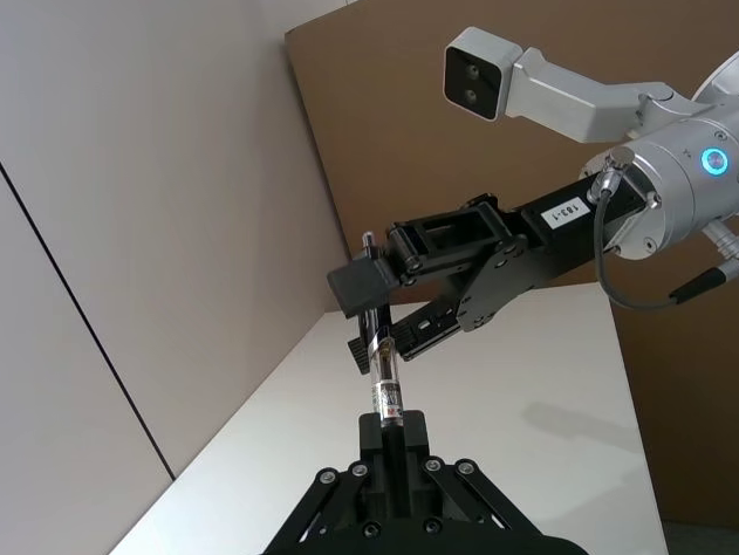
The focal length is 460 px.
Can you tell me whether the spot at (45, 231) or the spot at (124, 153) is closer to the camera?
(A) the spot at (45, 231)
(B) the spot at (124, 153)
(A)
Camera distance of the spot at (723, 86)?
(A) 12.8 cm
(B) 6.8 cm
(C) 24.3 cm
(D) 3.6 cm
(C)
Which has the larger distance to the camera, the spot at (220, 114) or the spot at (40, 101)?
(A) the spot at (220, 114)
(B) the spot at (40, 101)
(A)
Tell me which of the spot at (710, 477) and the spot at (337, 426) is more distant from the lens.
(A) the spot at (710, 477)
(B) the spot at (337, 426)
(A)
